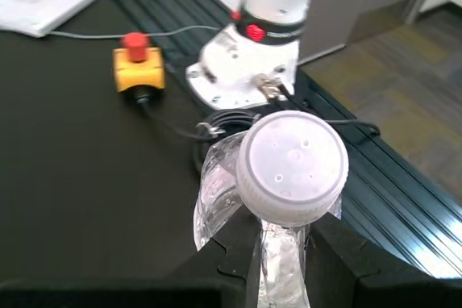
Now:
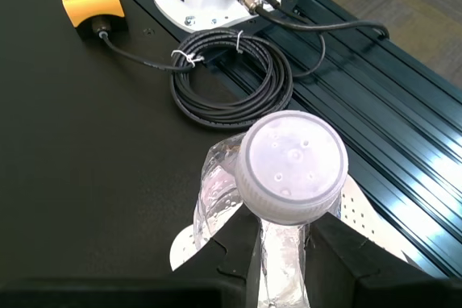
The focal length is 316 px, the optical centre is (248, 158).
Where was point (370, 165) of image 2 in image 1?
hidden
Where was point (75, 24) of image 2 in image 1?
[120, 89]
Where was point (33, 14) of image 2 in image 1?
[85, 75]
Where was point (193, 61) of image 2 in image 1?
[216, 133]
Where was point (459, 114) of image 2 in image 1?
[437, 209]
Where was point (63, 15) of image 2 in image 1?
[109, 80]
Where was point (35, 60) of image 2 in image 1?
[81, 113]
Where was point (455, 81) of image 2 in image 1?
[440, 175]
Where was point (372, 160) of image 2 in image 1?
hidden
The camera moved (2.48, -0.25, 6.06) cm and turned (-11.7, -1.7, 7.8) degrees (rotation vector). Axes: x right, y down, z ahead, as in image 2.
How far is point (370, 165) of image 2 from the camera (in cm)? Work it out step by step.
Same point in image 1: hidden, so can't triangulate
Depth by eye ≈ 39.1 cm
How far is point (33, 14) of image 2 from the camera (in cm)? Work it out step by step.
Same point in image 1: (85, 75)
Lens distortion: small
With the camera's turn undone = (85, 75) rotated by (11.7, 1.7, -7.8) degrees = (71, 28)
Disparity in x = 71 - 33 = 38 px
Pixels from centre = 71 - 248 = -177 px
Depth = (focal length × move right - pixels from centre × move ahead) / disparity = (316 × 2.48 - (-177) × 6.06) / 38 = (783.68 - (-1072.62)) / 38 = 1856.3 / 38 = 48.9 cm
